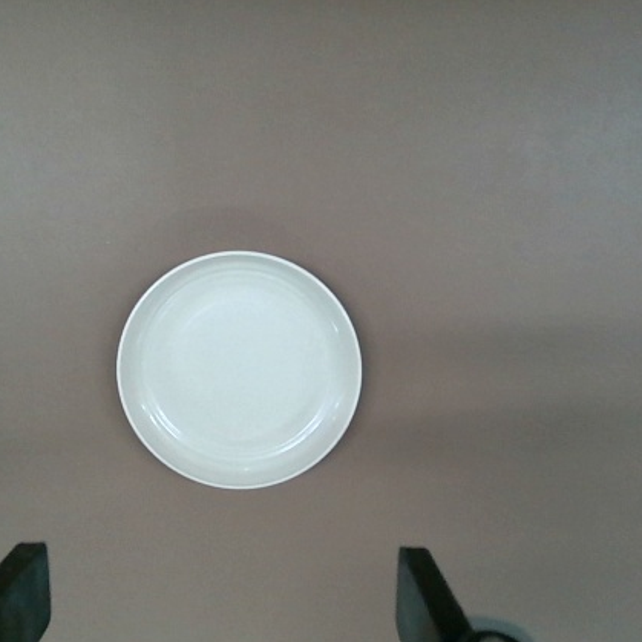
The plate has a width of 198 mm.
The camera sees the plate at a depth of 499 mm.
